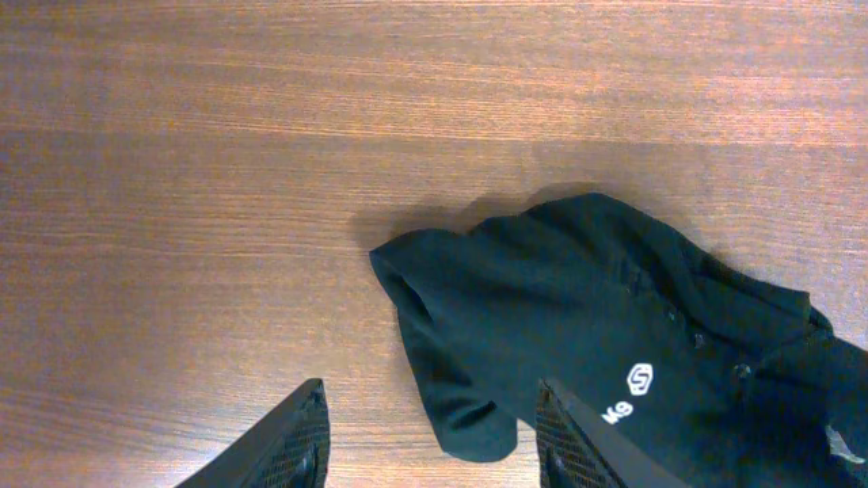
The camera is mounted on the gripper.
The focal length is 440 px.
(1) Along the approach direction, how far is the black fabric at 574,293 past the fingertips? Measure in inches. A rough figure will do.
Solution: Around 8 inches
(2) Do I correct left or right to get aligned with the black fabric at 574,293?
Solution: Right
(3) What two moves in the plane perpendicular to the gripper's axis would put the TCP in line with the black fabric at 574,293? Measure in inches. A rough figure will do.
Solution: 4 inches right, then 4 inches down
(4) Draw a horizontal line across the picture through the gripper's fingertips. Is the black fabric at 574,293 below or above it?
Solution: Above
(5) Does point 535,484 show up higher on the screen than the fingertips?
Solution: No
